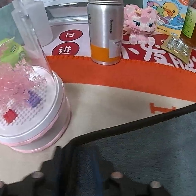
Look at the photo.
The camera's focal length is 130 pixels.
1. distance camera the towel located at column 150, row 154
Give it in centimetres.
12.5 cm
2. What's the distance from my viewpoint to the metal can located at column 106, row 29 in centimetres?
16.8 cm
3. Give the depth of the spot at pixel column 166, row 131 relative to the camera. Give it in centimetres.
14.0 cm
4. The spot at pixel column 109, row 109 or the spot at pixel column 62, row 141: which one is farther away from the camera?
the spot at pixel column 109, row 109
5. Distance from camera to the spot at pixel column 147, row 76: does it exceed 40 cm? (Y/N)
N
6. Find the distance between the spot at pixel column 185, row 148 and the camera. Give it in centimetres.
12.6 cm
7. the spot at pixel column 157, row 108 further from lens than the spot at pixel column 150, row 76
(Y/N)
N
